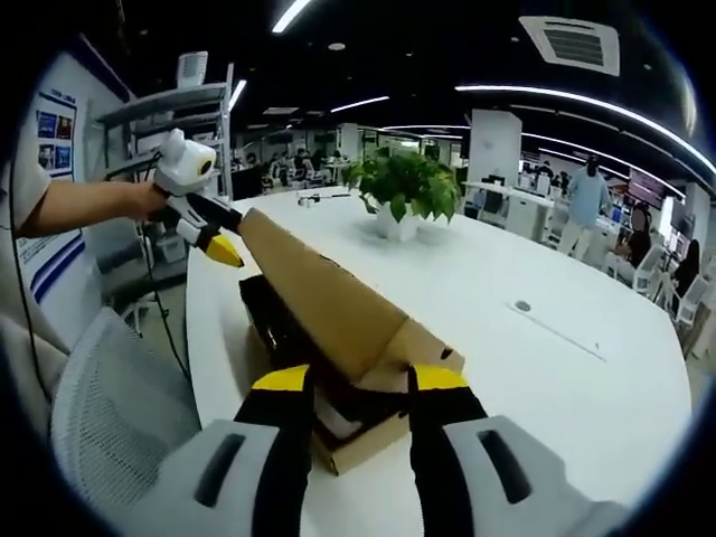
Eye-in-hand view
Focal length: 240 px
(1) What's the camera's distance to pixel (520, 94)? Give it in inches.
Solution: 112.5 in
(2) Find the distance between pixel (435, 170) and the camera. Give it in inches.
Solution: 25.0 in
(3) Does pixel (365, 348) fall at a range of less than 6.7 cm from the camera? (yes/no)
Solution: No
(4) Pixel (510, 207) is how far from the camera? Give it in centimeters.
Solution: 256.2 cm
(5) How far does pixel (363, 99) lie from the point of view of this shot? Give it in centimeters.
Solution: 480.9 cm
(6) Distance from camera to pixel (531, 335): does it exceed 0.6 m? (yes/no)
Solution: No
